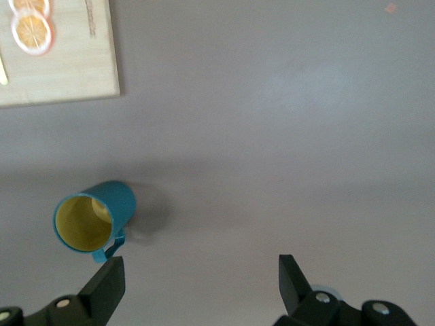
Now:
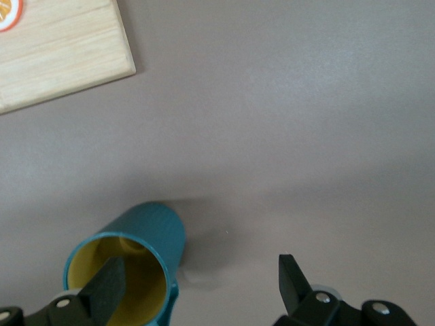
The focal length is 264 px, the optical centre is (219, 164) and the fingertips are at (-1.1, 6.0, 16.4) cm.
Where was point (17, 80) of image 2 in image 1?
[41, 87]
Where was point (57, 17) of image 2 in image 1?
[74, 53]
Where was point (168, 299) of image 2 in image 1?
[113, 244]
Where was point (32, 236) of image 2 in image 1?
[34, 188]
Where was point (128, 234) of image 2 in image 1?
[98, 198]
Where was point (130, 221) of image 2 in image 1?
[99, 189]
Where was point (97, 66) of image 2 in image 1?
[95, 88]
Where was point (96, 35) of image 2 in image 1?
[97, 68]
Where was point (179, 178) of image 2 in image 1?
[138, 168]
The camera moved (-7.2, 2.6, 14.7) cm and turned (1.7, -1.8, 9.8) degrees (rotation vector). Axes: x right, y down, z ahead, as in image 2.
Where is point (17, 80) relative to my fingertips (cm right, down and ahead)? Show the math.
Match in image 1: (41, 87)
Lens distortion: small
Corrected for the turn = (41, 87) rotated by (-1.7, 1.8, -9.8) degrees = (44, 127)
Shift in y = 127 - 80 = 47 px
Pixels from centre = 127 - 164 = -37 px
Depth = (focal length × move down - pixels from centre × move ahead) / shift = (264 × 2.6 - (-37) × 14.7) / 47 = (686.4 - (-543.9)) / 47 = 1230.3 / 47 = 26.2 cm
Right of the camera ≈ -20.3 cm
Down from the camera ≈ -8.4 cm
From the fingertips = (right, down, depth) - fingertips = (-20.3, -8.4, 26.2) - (-1.1, 6.0, 16.4) = (-19.2, -14.4, 9.8) cm
Between the fingers? no
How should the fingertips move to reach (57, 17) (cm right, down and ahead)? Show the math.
Match in image 1: (74, 53)
Lens distortion: small
Corrected for the turn = (74, 53) rotated by (-1.7, 1.8, -9.8) degrees = (70, 89)
Shift in y = 89 - 17 = 72 px
Pixels from centre = 89 - 164 = -75 px
Depth = (focal length × move down - pixels from centre × move ahead) / shift = (264 × 2.6 - (-75) × 14.7) / 72 = (686.4 - (-1102.5)) / 72 = 1788.9 / 72 = 24.8 cm
Right of the camera ≈ -15.4 cm
Down from the camera ≈ -13.9 cm
From the fingertips = (right, down, depth) - fingertips = (-15.4, -13.9, 24.8) - (-1.1, 6.0, 16.4) = (-14.3, -19.9, 8.4) cm
Between the fingers? no
